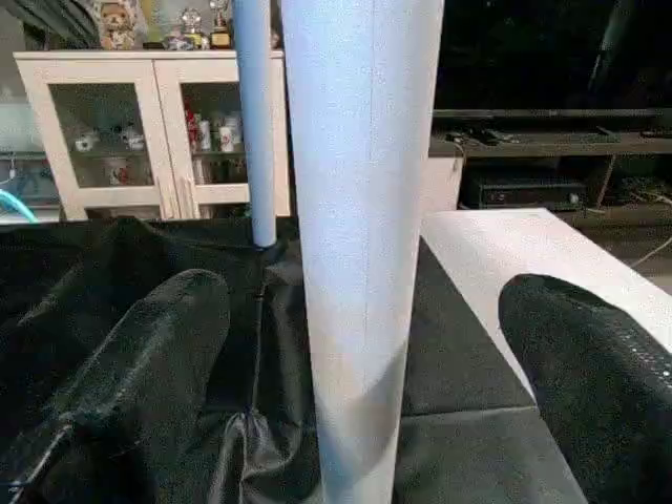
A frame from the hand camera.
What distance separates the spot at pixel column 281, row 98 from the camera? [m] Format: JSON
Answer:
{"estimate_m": 1.083}
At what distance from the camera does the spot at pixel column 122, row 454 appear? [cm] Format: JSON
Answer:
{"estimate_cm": 6.0}
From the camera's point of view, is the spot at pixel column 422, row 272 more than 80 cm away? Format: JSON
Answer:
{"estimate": false}
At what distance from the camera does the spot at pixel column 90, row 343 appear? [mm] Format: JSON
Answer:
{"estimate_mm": 314}
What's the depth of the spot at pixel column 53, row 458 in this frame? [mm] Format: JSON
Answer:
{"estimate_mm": 52}
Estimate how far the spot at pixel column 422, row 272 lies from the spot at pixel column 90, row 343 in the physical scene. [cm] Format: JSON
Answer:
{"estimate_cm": 31.2}
